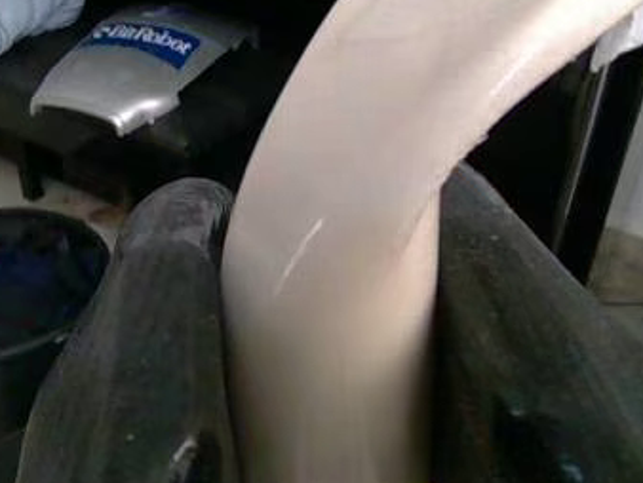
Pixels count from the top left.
1. The spot at <202, 56> and the dustpan handle located at <404, 185>: distance? I need it in cm.
80
2. In terms of distance to the camera, which is greater: the spot at <185, 210> or the spot at <202, 56>?
spot at <202, 56>
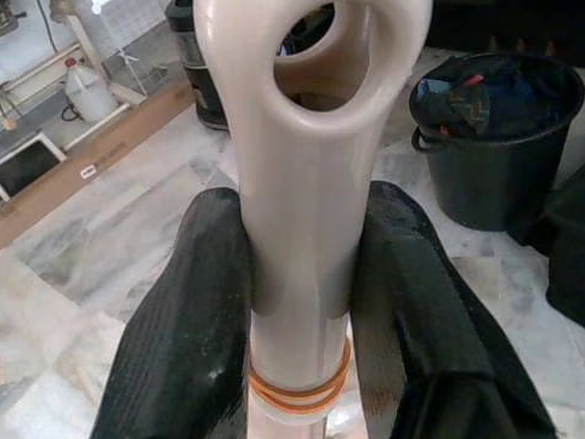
3. The broom handle located at <304, 142> and the spot at <511, 100>: distance? I need it in cm.
91
4. In terms of distance to the camera, which is greater: the spot at <551, 400> or the broom handle located at <304, 142>?
spot at <551, 400>
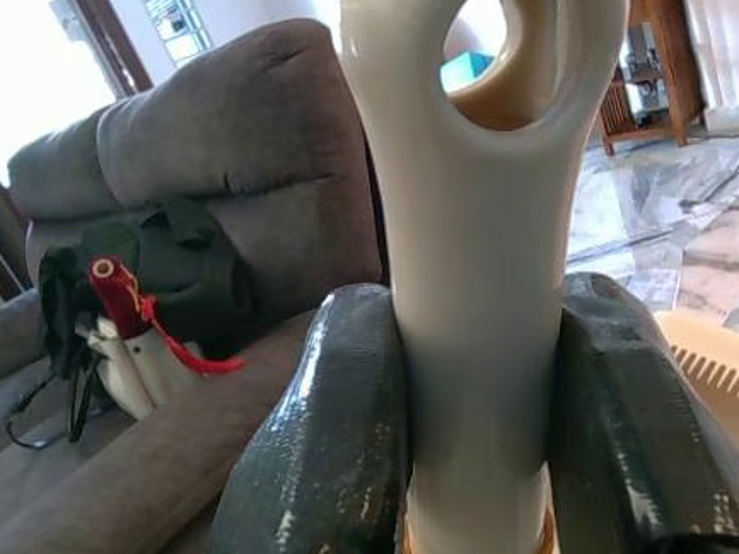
5. The spot at <226, 345> and the cream brush handle located at <483, 212>: distance? I need it in cm.
84
6. In terms of distance to the camera, which is greater: the spot at <448, 195> or the spot at <226, 345>?
spot at <226, 345>
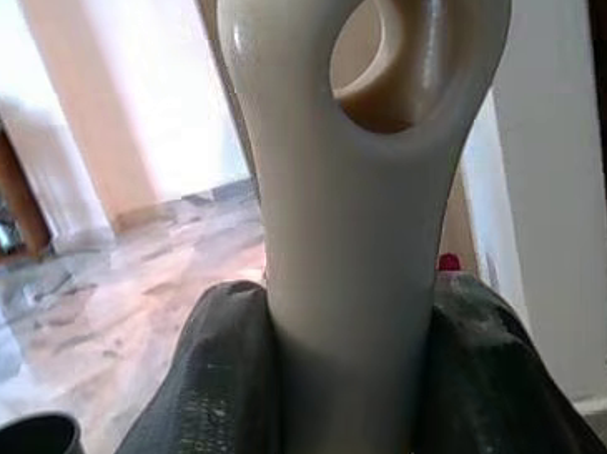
7. The broom handle located at <345, 313> and the spot at <386, 370>: distance? I need it in cm.
1
8. In terms of distance to the camera, which is greater: the spot at <584, 42> or the broom handle located at <345, 313>?
spot at <584, 42>
